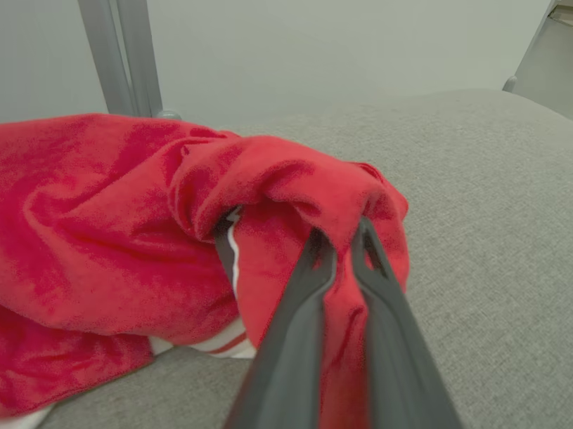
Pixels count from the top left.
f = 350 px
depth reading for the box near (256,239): No box in view
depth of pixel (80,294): 12.2 centimetres
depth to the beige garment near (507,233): No beige garment visible
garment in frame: Yes
